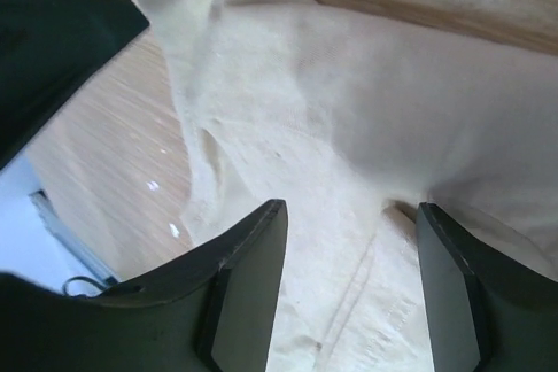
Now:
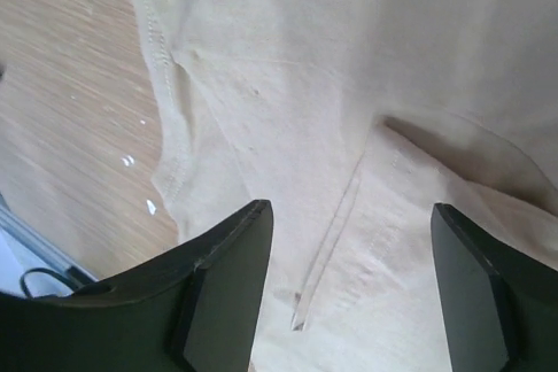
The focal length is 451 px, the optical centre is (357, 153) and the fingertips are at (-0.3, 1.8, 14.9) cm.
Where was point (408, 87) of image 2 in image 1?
[414, 169]
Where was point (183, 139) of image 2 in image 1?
[210, 185]
